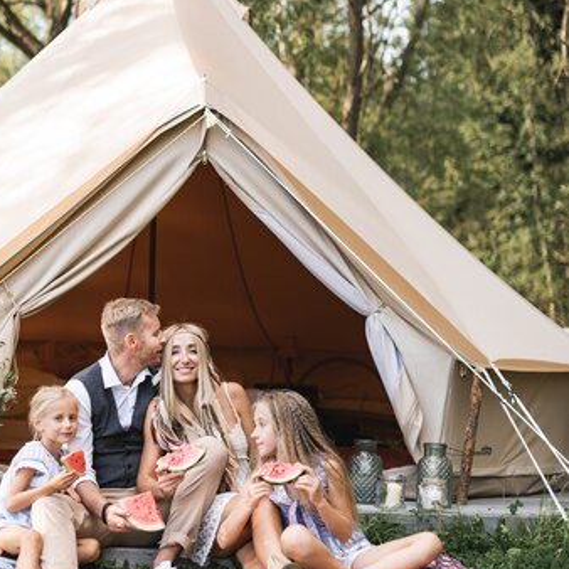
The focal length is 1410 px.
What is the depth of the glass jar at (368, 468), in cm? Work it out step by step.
Endpoints: (364, 439), (368, 505)
Physical size ≈ 30.1 cm
Size in pixels = √((368 - 364)² + (505 - 439)²) = 66 px
Depth = focal length × physical size / size in pixels = 1410 × 30.1 / 66 = 643.0 cm
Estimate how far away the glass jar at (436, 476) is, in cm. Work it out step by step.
Endpoints: (436, 442), (432, 509)
Physical size ≈ 30.0 cm
Size in pixels = √((436 - 432)² + (509 - 442)²) = 67 px
Depth = focal length × physical size / size in pixels = 1410 × 30.0 / 67 = 631.3 cm
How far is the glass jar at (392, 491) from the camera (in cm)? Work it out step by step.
Endpoints: (395, 474), (392, 509)
Physical size ≈ 15.8 cm
Size in pixels = √((395 - 392)² + (509 - 474)²) = 35 px
Depth = focal length × physical size / size in pixels = 1410 × 15.8 / 35 = 636.5 cm
